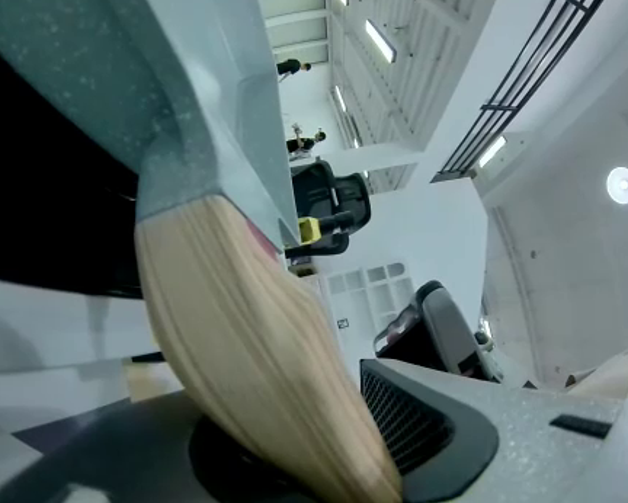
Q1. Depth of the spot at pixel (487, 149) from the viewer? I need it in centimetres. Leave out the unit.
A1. 258

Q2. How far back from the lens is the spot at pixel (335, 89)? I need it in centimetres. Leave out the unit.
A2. 398

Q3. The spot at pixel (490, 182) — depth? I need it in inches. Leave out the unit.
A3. 126

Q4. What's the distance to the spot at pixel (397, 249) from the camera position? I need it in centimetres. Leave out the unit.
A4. 301

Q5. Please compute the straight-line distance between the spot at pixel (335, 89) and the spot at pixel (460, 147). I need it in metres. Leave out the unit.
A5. 2.91

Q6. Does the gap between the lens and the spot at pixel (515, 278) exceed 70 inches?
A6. yes

